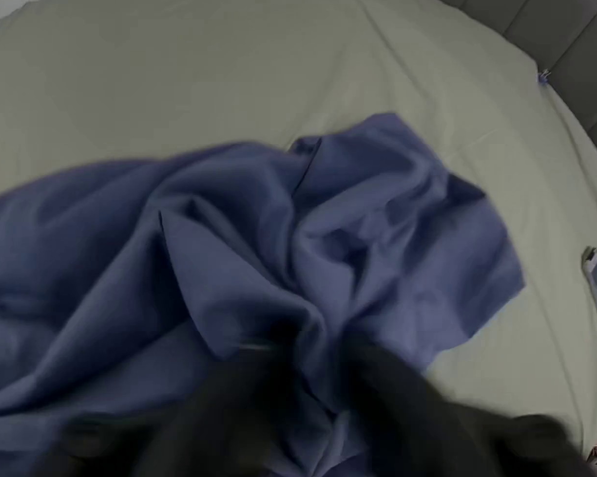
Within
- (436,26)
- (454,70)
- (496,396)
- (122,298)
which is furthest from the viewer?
(436,26)

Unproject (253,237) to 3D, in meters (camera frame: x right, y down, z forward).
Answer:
(-0.021, 0.000, 0.132)

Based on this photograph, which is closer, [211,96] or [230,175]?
[230,175]

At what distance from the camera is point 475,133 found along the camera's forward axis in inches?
9.07

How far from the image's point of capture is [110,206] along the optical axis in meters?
0.128

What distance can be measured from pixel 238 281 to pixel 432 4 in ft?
2.457

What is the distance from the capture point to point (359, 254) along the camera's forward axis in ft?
0.440

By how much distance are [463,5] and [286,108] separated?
2.400ft

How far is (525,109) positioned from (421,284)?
38.8 cm

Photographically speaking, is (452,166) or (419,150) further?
(452,166)

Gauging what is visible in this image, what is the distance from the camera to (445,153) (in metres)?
0.205

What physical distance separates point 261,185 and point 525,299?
0.206 meters

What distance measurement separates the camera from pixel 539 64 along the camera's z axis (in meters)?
0.369

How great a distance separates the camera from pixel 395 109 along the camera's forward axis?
21.5cm

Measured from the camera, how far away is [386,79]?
9.25 inches

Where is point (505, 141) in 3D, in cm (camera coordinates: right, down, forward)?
(23.3, -10.5, 24.1)

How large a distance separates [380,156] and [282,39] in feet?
0.612

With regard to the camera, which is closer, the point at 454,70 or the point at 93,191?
the point at 93,191

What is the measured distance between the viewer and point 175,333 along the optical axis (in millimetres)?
112

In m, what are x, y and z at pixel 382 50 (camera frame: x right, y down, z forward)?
(0.096, -0.217, 0.262)

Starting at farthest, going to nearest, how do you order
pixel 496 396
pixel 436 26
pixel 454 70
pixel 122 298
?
pixel 436 26 → pixel 454 70 → pixel 496 396 → pixel 122 298

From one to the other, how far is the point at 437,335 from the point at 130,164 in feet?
0.661

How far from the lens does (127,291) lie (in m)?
0.108
